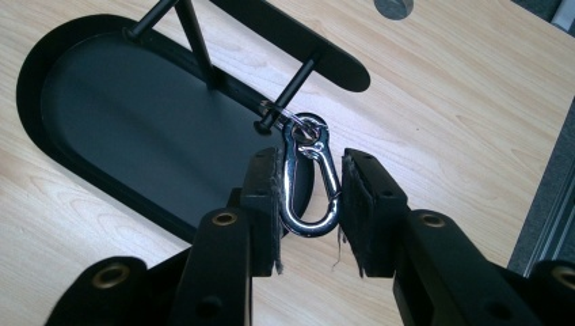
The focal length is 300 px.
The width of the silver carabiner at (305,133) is 0.7 in.
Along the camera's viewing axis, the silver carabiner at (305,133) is 3.7 in out.
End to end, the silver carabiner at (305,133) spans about 1.6 in.
